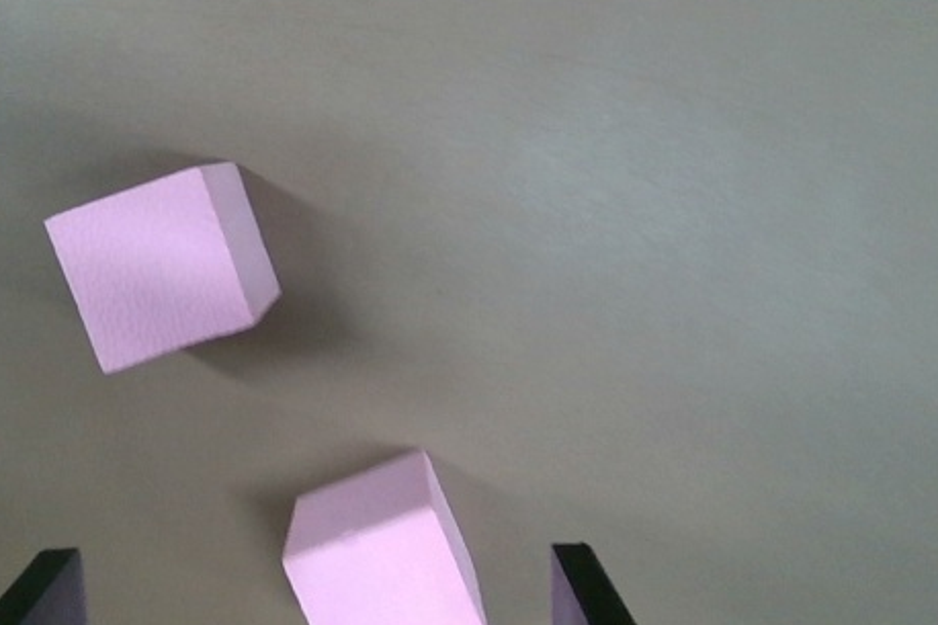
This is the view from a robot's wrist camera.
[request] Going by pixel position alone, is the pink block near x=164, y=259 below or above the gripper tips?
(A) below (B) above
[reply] B
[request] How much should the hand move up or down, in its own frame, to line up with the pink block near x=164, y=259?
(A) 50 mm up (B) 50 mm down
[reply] A
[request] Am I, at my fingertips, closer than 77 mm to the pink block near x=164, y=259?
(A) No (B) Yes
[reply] A
